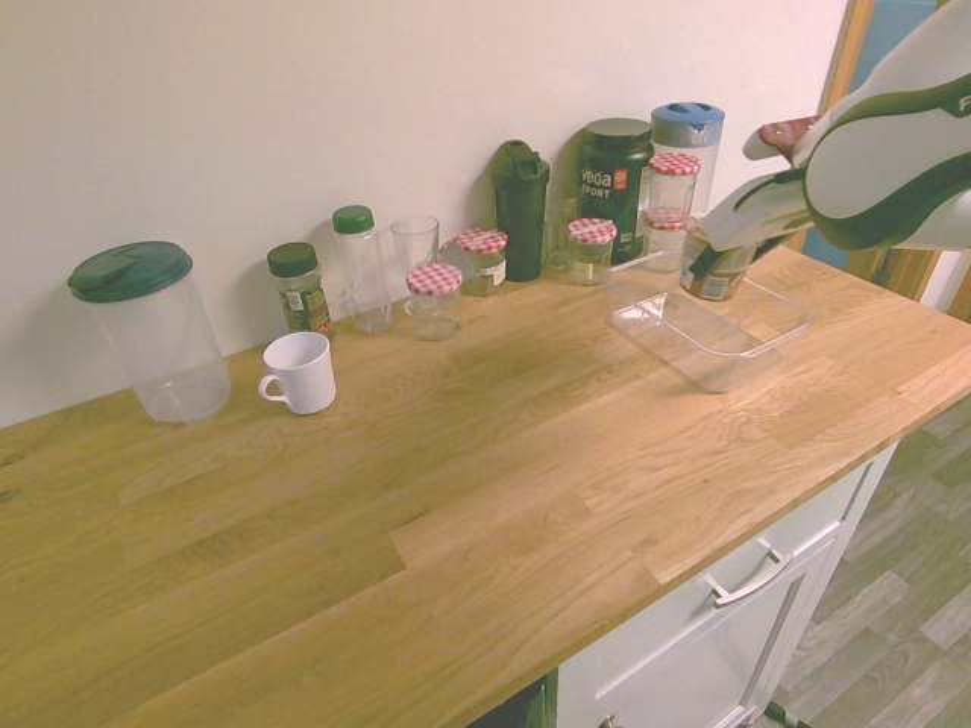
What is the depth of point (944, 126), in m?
0.351
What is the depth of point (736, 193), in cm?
54.2
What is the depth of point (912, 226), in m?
0.381
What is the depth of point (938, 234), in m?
0.399
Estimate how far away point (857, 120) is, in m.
0.396
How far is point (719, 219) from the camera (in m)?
0.562
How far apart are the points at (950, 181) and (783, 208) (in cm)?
18.7
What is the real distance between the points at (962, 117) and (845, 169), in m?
0.065
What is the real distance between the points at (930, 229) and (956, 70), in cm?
12.5
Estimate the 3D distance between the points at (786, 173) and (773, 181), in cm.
1.6
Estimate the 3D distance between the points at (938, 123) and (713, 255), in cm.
30.0
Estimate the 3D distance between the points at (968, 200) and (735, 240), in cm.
20.3
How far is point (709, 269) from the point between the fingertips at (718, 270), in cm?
5.0
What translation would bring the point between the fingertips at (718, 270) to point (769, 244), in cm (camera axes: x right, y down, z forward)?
4.3, -2.3, -3.9
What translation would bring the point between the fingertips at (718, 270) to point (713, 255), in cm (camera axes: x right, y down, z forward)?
-2.7, -0.8, -5.8
